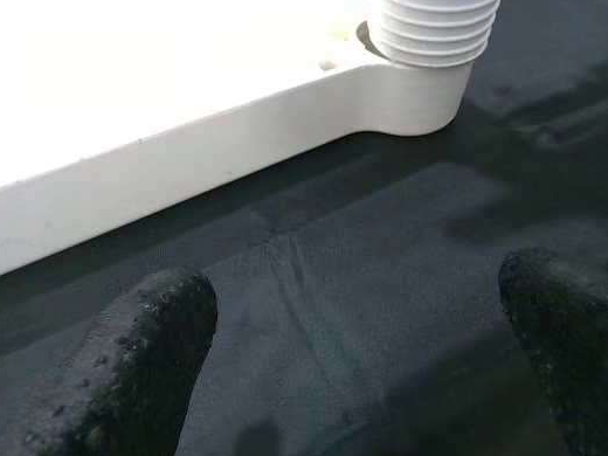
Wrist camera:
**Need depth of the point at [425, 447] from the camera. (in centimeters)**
15.8 cm.

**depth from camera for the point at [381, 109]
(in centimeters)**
Somewhere near 23.6 cm.

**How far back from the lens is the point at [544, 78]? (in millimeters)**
Looks like 299 mm.

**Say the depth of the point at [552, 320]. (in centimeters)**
Close to 8.1 cm.

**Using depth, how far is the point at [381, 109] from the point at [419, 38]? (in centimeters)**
It's about 4.2 cm.

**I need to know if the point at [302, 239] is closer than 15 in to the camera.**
Yes

